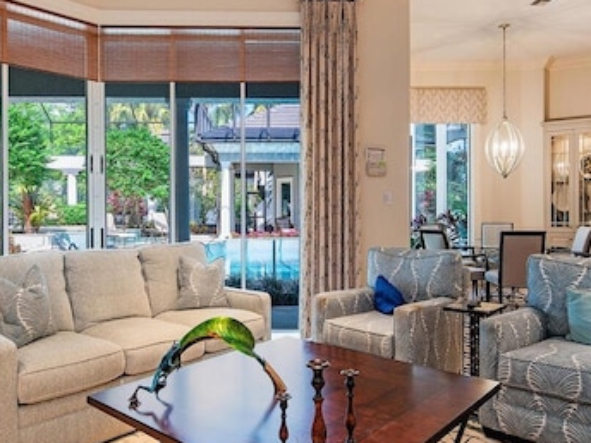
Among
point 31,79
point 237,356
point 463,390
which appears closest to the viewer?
point 463,390

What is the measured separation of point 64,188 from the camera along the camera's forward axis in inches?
192

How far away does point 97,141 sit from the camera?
4.95 meters

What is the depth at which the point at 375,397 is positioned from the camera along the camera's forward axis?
7.20 feet

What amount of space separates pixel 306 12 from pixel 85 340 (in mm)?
3428

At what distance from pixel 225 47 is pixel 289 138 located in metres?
1.05

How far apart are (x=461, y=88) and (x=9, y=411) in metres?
7.39

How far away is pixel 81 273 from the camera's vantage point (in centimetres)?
346

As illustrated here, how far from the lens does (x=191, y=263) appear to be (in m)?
3.95

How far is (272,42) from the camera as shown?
5.11 metres

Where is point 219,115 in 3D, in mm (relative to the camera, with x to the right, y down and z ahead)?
(-752, -1037, 5300)

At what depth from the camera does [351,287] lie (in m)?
5.01

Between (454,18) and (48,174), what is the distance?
4673 mm

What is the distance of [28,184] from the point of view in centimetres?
467

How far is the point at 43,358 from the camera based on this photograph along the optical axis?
266 centimetres

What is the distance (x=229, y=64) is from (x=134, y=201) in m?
1.59

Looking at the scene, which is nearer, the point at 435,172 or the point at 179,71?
the point at 179,71

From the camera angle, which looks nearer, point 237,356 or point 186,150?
point 237,356

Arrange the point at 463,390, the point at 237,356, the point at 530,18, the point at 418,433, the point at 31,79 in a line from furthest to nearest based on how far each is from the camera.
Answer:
the point at 530,18 > the point at 31,79 > the point at 237,356 > the point at 463,390 > the point at 418,433

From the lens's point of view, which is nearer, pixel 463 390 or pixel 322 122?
pixel 463 390

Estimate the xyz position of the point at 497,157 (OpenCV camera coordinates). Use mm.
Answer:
(2555, -823, 6961)

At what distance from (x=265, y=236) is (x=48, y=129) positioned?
223 centimetres

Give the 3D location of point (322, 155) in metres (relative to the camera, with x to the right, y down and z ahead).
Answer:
(0.24, -0.60, 4.95)
